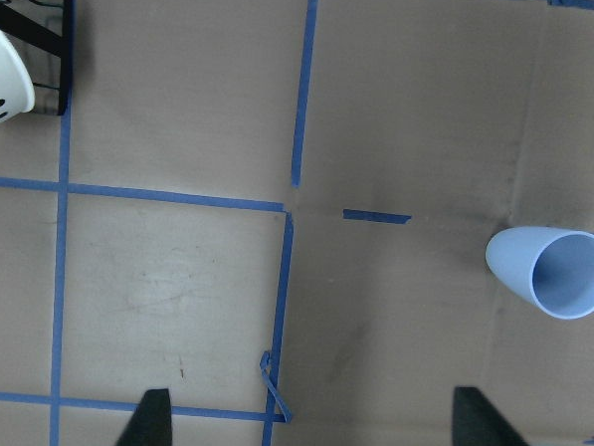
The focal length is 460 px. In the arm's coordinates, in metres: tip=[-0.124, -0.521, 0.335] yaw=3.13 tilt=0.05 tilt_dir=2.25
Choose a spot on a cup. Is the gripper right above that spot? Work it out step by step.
Cup: at (557, 262)
Where the gripper would land: (280, 236)
Offset right in the image ≈ 0.280 m
Offset up in the image ≈ -0.026 m
Image right, in the arm's axes = (cos(yaw), sin(yaw)) = (cos(3.13), sin(3.13)) = (-1.000, 0.012)
Image up, in the arm's axes = (-sin(yaw), cos(yaw)) = (-0.012, -1.000)
Move = offset right × image right + offset up × image up = 0.280 × (-1.000, 0.012) + (-0.026) × (-0.012, -1.000) = (-0.280, 0.029) m
New position = tip + move = (-0.124, -0.521) + (-0.280, 0.029) = (-0.404, -0.492) m
Length of the move = √((-0.280)² + 0.029²) = 0.281 m
Lined up (within 0.02 m)? 0.281 ≥ 0.02, so no
